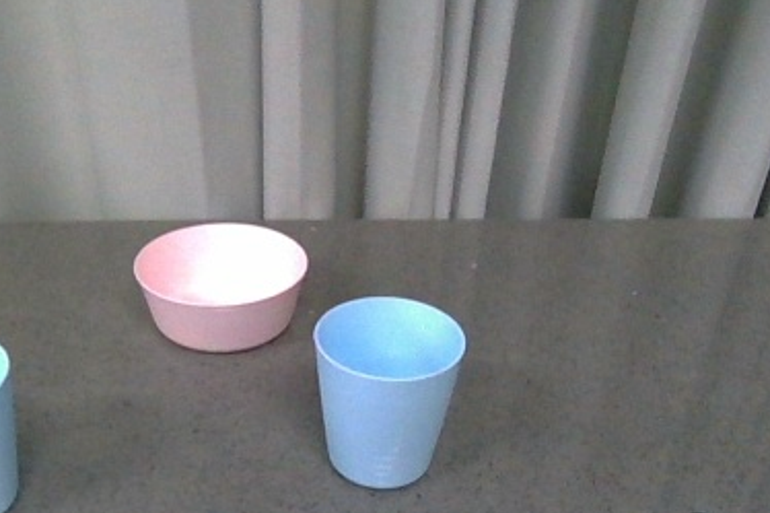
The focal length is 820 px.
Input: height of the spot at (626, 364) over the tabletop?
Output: It's 0.0 cm up.
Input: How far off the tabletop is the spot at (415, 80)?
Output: It's 13.2 cm up.
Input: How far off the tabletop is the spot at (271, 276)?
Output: Its height is 2.3 cm.
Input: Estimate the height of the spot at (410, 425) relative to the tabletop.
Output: It's 4.9 cm up.
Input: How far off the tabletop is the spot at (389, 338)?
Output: It's 6.3 cm up.
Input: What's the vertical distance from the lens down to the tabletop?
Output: The camera is at 30.7 cm.
